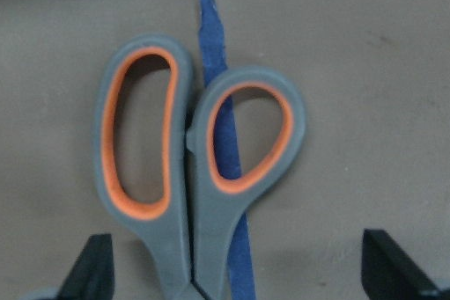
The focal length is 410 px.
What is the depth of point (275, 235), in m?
0.163
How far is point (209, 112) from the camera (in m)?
0.151
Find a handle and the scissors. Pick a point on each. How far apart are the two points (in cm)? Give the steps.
Handle: pixel (158, 222), depth ≈ 15.7 cm
Scissors: pixel (218, 199), depth ≈ 15.4 cm
Gap across the image ≈ 2.5 cm
Depth gap = 15.7 − 15.4 = 0.3 cm
Total distance = √(gap across the image² + depth gap²) = √(2.5² + 0.3²) = 2.5 cm
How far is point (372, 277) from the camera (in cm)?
13.7
